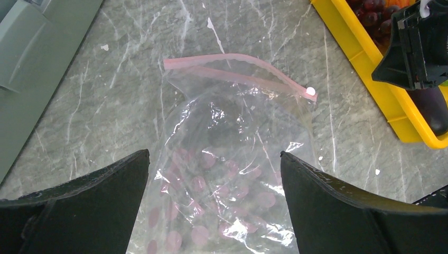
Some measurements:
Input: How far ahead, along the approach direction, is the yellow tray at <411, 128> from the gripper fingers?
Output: 15.0 cm
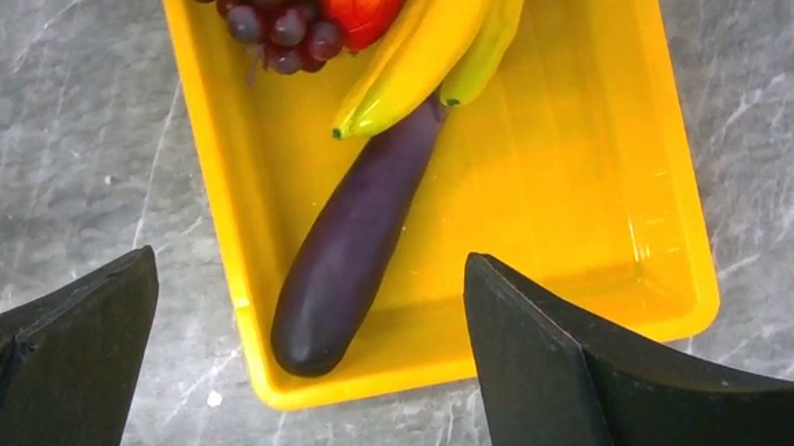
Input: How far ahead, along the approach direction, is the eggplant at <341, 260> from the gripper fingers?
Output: 9.8 cm
